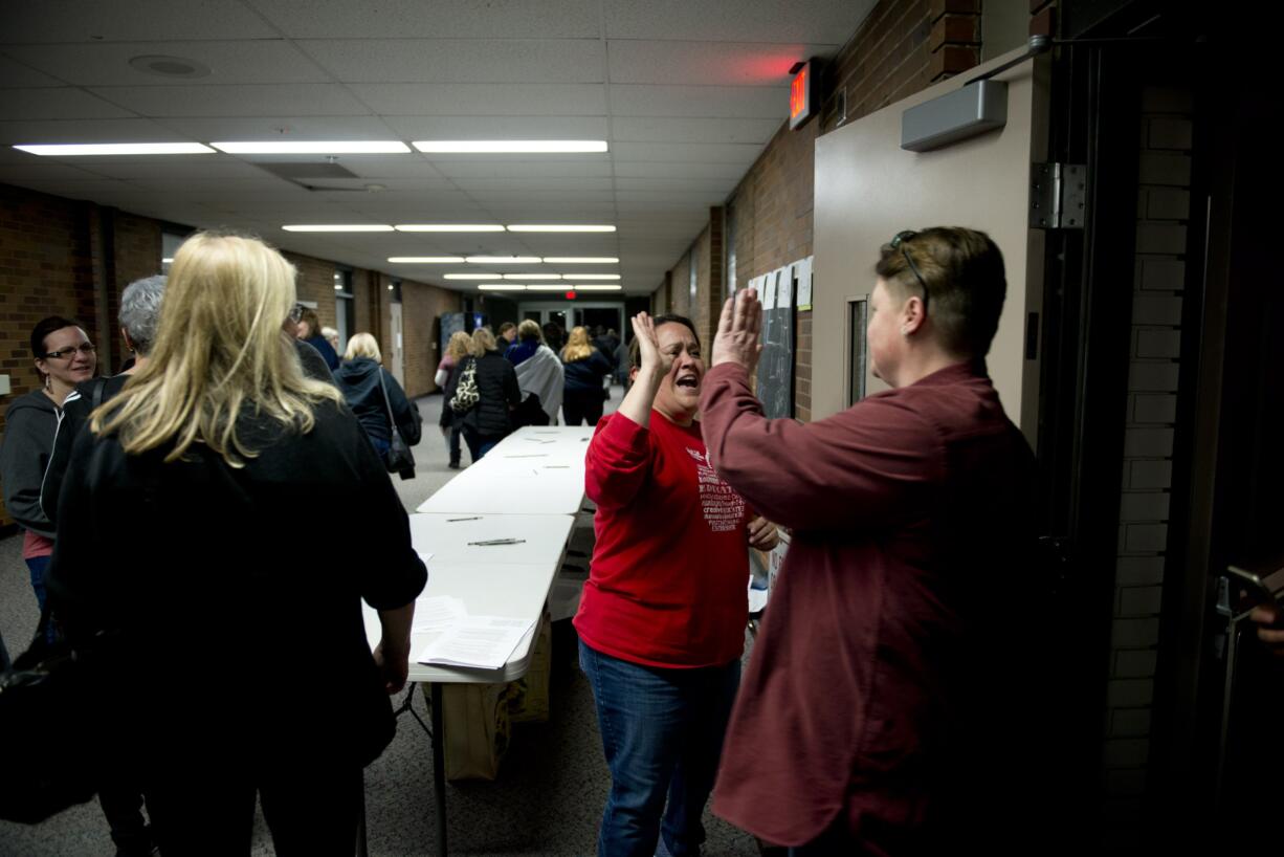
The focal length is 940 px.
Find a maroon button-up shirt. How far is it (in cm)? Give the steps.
Position in the image: (875, 607)
Endpoints: (856, 834), (893, 391)
Size in the image = sqrt((893 - 856)^2 + (834 - 391)^2) = 445 px
Actual size: about 62.6 cm
Depth = focal length * actual size / size in the image = 940 * 62.6 / 445 = 132.2 cm
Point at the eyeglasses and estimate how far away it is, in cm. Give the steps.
Position in the image: (909, 260)
Endpoints: (899, 233), (926, 311)
Size in the image = sqrt((926 - 899)^2 + (311 - 233)^2) = 83 px
Actual size: about 12.6 cm
Depth = focal length * actual size / size in the image = 940 * 12.6 / 83 = 142.7 cm
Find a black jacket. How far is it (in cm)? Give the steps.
Position in the image: (235, 592)
Endpoints: (71, 459), (392, 721)
Size in the image = sqrt((392 - 71)^2 + (721 - 459)^2) = 414 px
Actual size: about 64.0 cm
Depth = focal length * actual size / size in the image = 940 * 64.0 / 414 = 145.3 cm
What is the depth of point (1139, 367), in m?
2.092
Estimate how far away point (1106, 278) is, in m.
1.997
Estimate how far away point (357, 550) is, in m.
1.534
